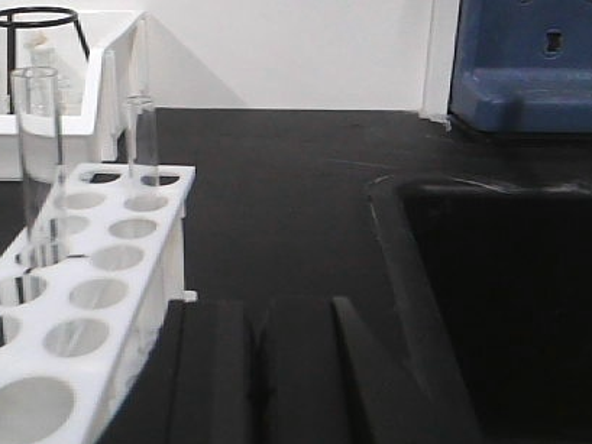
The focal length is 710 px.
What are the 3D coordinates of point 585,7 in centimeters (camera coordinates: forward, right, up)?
(74.0, 29.5, 22.0)

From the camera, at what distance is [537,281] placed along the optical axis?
2.156ft

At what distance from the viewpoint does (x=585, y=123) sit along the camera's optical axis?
2.303 feet

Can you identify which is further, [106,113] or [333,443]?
[106,113]

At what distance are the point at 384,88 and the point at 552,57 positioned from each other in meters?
0.176

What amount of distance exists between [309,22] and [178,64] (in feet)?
0.504

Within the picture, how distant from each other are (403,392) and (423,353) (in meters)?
0.342

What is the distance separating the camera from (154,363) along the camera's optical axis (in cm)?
9.8

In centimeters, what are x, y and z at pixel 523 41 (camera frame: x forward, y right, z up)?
(75.4, 23.7, 19.0)

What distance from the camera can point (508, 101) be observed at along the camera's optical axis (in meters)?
0.695

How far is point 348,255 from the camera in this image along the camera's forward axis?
52.5 cm

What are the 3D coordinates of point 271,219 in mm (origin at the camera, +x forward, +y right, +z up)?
(573, -20, 2)

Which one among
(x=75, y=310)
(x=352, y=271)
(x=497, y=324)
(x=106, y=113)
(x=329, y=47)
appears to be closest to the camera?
(x=75, y=310)

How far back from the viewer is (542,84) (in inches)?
29.08

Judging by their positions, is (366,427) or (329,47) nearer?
(366,427)

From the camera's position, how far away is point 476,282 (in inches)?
25.92

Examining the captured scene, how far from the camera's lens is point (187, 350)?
10.0cm

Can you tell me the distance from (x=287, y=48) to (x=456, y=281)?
31.5 centimetres

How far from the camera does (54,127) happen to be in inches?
11.21

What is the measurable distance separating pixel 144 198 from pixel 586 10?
56.4cm

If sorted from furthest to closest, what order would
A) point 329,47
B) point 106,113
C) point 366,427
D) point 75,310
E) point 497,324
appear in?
point 329,47
point 497,324
point 106,113
point 75,310
point 366,427

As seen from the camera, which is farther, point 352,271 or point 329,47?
point 329,47

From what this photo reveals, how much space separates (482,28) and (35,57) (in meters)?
0.450
